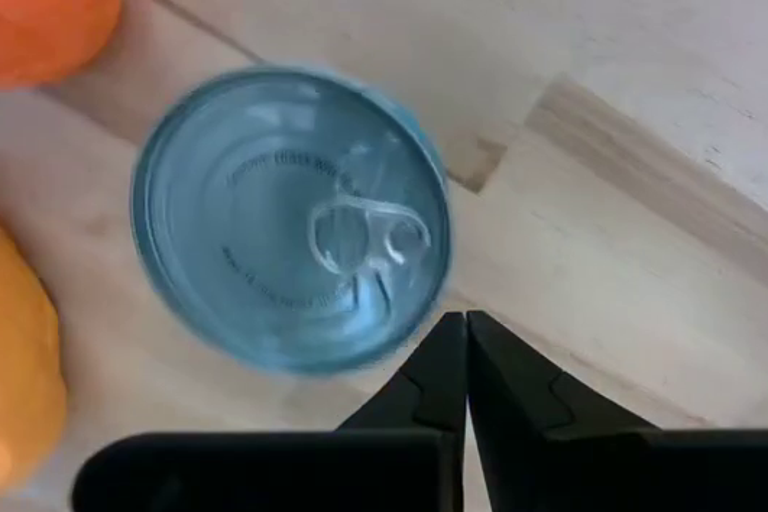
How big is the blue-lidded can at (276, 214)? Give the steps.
True size ≈ 8.4 cm
Edges: (136, 165), (445, 275)
Size in pixels = √((445 − 136)² + (275 − 165)²) = 328 px
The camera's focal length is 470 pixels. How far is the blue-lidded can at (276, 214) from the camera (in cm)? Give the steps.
Depth = focal length × true size / size in pixels = 470 × 8.4 / 328 = 12.0 cm
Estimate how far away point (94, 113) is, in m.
0.147
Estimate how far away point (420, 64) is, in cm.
13.8
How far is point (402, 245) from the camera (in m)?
0.125
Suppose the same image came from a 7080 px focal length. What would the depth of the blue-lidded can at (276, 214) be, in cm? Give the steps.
Depth = focal length × true size / size in pixels = 7080 × 8.4 / 328 = 181.3 cm
